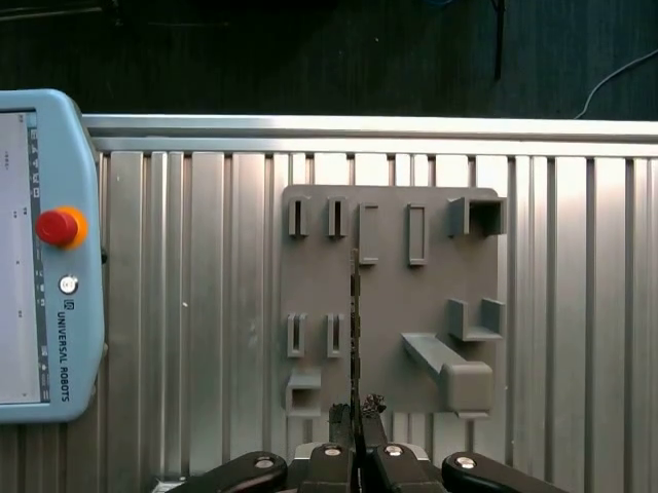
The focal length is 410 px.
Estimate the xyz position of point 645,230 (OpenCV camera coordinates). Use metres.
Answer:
(0.314, -0.021, 0.398)

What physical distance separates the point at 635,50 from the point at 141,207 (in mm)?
1543

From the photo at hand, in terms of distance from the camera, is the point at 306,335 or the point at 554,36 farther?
the point at 554,36

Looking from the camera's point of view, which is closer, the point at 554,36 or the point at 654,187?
the point at 654,187

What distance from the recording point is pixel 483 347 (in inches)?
15.37

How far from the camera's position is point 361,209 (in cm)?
37.6

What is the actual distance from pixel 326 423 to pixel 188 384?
13.8 centimetres

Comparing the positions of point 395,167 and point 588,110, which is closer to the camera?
point 395,167

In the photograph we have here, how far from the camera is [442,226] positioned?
1.279 ft

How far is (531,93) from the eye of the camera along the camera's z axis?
4.047 ft

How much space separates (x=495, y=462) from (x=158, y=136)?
1.288ft

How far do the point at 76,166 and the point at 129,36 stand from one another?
105.8 cm

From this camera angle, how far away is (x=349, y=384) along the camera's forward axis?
0.387 meters

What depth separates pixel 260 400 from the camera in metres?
0.392

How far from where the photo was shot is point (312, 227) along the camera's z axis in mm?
388

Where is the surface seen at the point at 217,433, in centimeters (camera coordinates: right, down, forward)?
(-10.7, 17.6, 39.2)

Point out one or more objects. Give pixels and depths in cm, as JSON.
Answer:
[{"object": "grey holder plate", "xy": [391, 309], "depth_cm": 38.9}, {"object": "pale blue teach pendant", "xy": [41, 329], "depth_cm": 35.7}, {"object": "red button", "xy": [57, 227], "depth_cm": 33.0}, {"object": "slatted aluminium table", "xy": [186, 309], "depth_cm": 39.2}]

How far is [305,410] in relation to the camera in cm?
35.5
